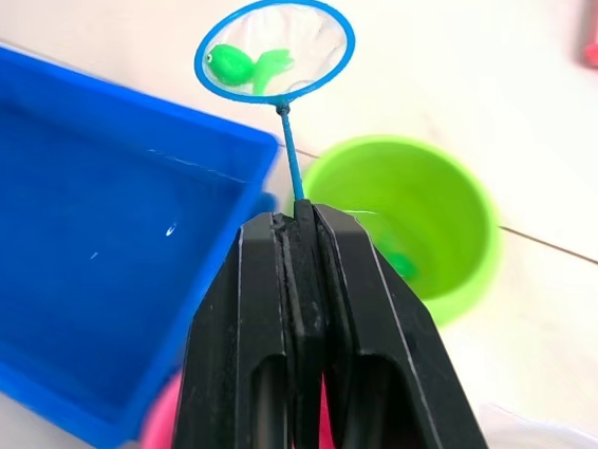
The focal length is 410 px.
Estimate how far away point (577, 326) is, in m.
0.270
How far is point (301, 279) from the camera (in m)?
0.067
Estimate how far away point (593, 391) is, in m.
0.248
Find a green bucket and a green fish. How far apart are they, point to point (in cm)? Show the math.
Green bucket: pixel (410, 219), depth ≈ 27.7 cm
Green fish: pixel (237, 66), depth ≈ 19.1 cm
Gap in the image plane ≈ 13.3 cm
Depth gap = 27.7 − 19.1 = 8.6 cm
Distance = √(gap in the image plane² + depth gap²) = √(13.3² + 8.6²) = 15.8 cm
